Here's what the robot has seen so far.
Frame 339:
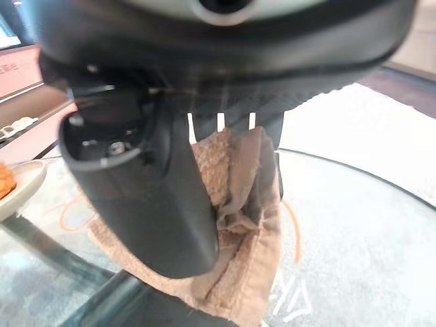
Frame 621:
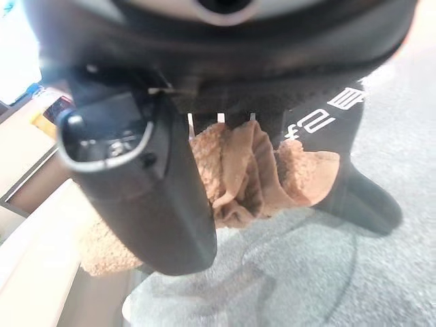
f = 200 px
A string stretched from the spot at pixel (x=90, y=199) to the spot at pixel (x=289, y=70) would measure six centimetres.
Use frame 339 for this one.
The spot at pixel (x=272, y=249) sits ten centimetres from the camera.
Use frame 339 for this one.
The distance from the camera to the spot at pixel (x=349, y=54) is five centimetres.
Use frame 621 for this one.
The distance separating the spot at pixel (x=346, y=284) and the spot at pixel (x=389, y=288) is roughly six centimetres.
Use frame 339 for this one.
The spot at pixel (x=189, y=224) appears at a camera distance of seven centimetres.
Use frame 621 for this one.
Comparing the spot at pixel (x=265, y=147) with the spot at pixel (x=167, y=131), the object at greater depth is the spot at pixel (x=265, y=147).
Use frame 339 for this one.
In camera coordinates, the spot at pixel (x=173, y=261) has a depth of seven centimetres.
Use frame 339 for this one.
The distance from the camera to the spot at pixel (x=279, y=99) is six centimetres.
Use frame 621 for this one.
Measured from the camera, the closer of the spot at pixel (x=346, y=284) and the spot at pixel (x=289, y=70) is the spot at pixel (x=289, y=70).
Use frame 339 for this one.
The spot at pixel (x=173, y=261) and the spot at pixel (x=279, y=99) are six centimetres apart.
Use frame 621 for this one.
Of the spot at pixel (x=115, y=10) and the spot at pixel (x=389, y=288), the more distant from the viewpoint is the spot at pixel (x=389, y=288).
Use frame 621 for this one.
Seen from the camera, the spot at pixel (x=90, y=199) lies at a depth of six centimetres.
